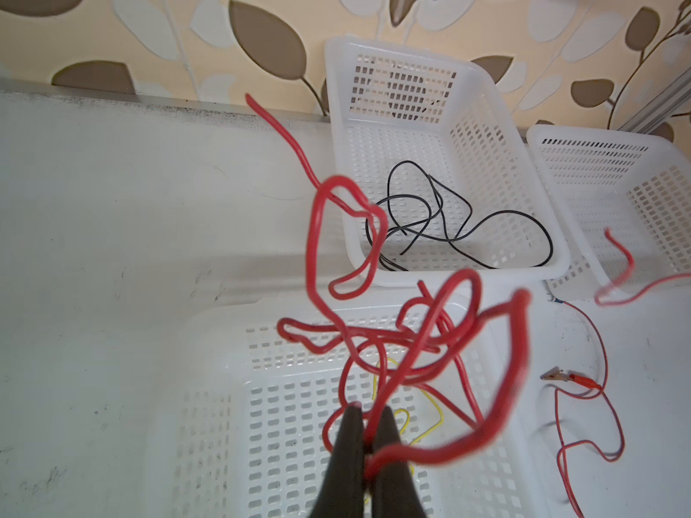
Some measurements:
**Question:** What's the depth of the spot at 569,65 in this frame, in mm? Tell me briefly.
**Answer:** Measured from the camera, the spot at 569,65 is 467 millimetres away.

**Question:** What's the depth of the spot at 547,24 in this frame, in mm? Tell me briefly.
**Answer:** Measured from the camera, the spot at 547,24 is 411 millimetres away.

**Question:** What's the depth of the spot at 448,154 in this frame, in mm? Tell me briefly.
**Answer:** Measured from the camera, the spot at 448,154 is 487 millimetres away.

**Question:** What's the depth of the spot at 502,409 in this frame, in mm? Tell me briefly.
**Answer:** Measured from the camera, the spot at 502,409 is 62 millimetres away.

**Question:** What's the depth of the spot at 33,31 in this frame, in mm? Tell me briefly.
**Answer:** Measured from the camera, the spot at 33,31 is 376 millimetres away.

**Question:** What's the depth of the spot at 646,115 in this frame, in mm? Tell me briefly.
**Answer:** Measured from the camera, the spot at 646,115 is 560 millimetres away.

